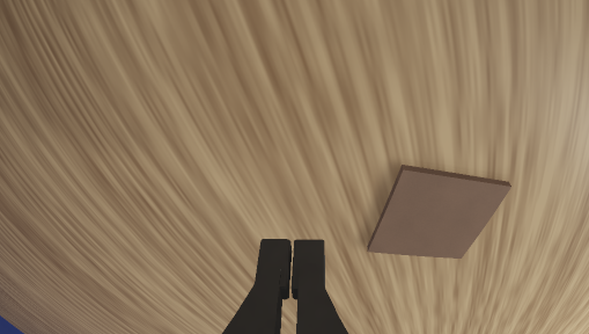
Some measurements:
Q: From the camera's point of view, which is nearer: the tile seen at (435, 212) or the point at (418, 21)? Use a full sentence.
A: Of the tile seen at (435, 212) and the point at (418, 21), the shallower in depth is the point at (418, 21).
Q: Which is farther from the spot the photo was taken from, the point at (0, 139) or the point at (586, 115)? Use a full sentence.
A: Of the point at (0, 139) and the point at (586, 115), the more distant from the viewpoint is the point at (0, 139).
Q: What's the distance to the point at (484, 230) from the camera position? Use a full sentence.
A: From the viewpoint of this photo, the point at (484, 230) is 0.159m away.
